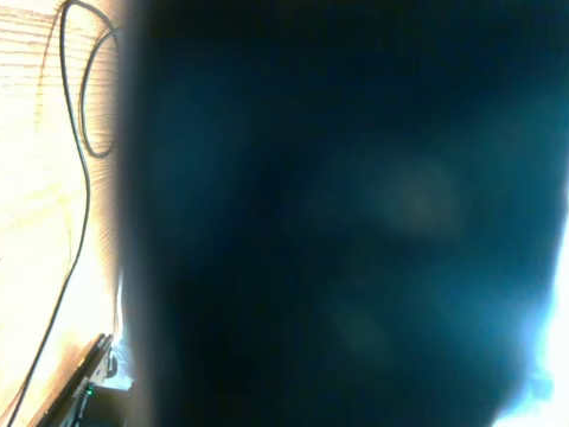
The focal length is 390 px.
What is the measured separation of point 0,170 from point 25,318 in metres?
0.172

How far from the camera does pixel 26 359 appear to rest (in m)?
0.404

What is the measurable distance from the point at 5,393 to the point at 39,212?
0.189m

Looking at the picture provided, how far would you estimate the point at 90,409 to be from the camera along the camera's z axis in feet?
1.709

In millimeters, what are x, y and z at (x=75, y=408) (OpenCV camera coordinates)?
(-295, 276, 516)

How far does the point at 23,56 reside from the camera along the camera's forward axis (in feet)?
1.030

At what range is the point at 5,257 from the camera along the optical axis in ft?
1.097

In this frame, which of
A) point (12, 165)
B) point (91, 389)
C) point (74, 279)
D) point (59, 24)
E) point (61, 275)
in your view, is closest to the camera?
point (12, 165)

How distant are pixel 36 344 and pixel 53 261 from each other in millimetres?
97

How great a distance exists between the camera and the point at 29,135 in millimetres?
343

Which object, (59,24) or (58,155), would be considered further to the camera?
(58,155)

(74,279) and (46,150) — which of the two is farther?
(74,279)

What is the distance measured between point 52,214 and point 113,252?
249 millimetres

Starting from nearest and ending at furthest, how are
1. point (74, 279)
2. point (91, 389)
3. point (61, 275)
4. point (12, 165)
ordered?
point (12, 165)
point (61, 275)
point (74, 279)
point (91, 389)

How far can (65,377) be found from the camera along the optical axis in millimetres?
525

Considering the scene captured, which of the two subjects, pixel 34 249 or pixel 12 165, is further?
pixel 34 249

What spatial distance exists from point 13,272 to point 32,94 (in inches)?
6.77

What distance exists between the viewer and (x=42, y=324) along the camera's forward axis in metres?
0.426

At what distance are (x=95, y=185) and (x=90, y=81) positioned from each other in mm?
144

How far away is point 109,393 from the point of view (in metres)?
0.550

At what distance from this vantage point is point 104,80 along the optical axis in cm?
49.8

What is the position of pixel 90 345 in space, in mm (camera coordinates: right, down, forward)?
(-320, 218, 607)

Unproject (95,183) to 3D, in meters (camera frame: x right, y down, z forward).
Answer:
(-0.267, -0.043, 0.522)
